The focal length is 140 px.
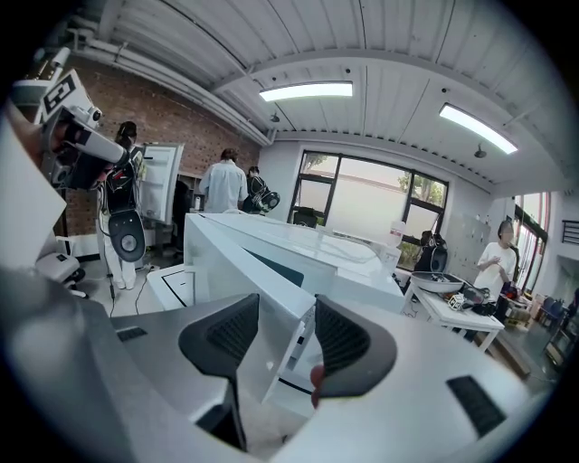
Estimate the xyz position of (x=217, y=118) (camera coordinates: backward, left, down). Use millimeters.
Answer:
(-2018, 1406, -2160)

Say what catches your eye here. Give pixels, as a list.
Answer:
- microwave door (238, 265)

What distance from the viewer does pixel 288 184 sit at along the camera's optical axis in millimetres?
3305

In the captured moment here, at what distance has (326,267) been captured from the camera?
19.6 cm

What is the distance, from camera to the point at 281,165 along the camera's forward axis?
129.93 inches

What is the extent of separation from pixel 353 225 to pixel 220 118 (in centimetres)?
364.6

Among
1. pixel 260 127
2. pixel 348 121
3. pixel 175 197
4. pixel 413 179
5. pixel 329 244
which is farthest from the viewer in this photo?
pixel 260 127

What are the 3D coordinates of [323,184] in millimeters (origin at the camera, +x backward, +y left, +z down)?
(-3166, -804, -1079)

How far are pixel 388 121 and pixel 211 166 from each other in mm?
2750

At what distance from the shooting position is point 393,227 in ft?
7.043

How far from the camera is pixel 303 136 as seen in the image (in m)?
2.829

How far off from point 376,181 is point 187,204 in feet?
11.437

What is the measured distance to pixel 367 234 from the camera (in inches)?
113.82

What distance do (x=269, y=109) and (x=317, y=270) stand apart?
320.5 cm

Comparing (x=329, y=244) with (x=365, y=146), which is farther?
(x=365, y=146)

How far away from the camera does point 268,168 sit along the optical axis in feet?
11.295

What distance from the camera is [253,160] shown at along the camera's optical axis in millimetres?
3312

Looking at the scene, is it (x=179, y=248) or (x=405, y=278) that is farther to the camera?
(x=405, y=278)
